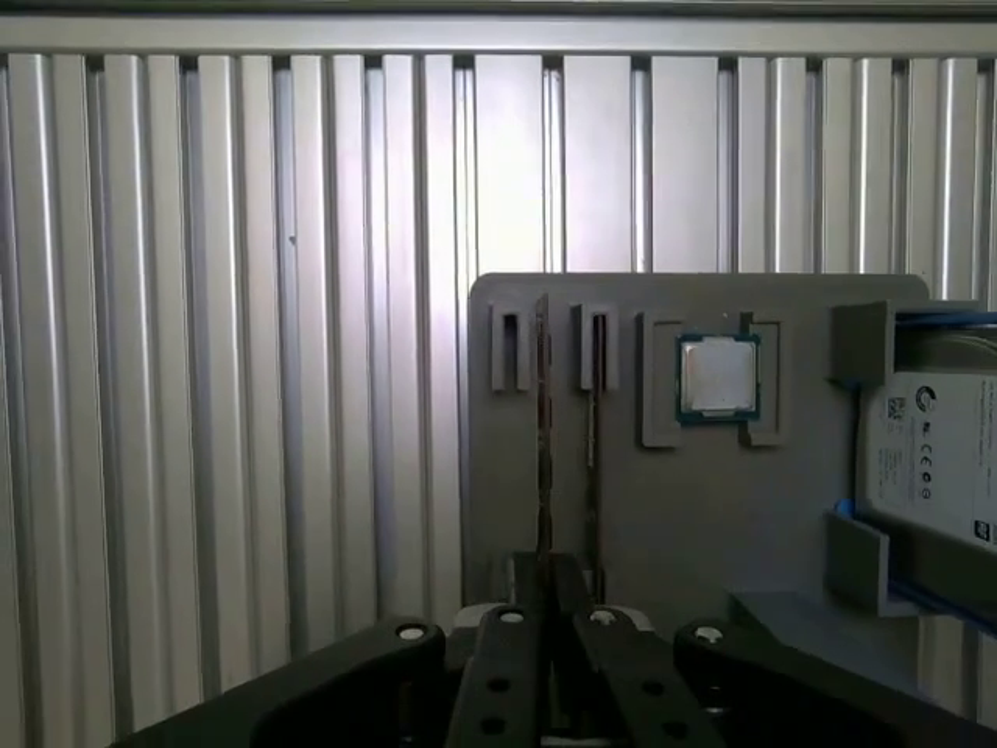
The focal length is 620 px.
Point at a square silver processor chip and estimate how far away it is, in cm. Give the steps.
Pixel: (718, 365)
Edges: (718, 335), (718, 418)
Apparent size = 418 - 335 = 83 px
Real size: about 3.5 cm
Distance = focal length * real size / apparent size = 620 * 3.5 / 83 = 26.1 cm
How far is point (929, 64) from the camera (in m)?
0.275
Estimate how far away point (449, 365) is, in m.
0.274
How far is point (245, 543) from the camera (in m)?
0.275
